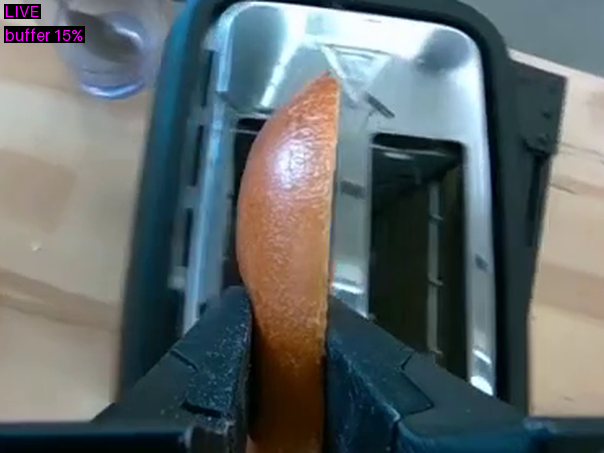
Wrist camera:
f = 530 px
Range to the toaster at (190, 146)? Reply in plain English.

It's about 16.8 centimetres away.

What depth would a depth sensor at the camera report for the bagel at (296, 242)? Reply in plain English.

I'd estimate 9.4 centimetres.

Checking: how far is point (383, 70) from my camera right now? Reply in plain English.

The camera is 18.4 centimetres from point (383, 70).

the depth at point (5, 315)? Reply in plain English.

I'd say 30.5 centimetres.

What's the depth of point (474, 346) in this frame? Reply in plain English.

That's 17.5 centimetres.

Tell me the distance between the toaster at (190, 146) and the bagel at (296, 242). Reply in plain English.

Just about 8.7 centimetres.

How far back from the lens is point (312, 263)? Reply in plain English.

Around 9.3 centimetres.

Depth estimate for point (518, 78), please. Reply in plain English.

That's 37.7 centimetres.

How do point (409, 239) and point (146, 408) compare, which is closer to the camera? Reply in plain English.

point (146, 408)

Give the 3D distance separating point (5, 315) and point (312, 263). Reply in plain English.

I get 28.4 centimetres.

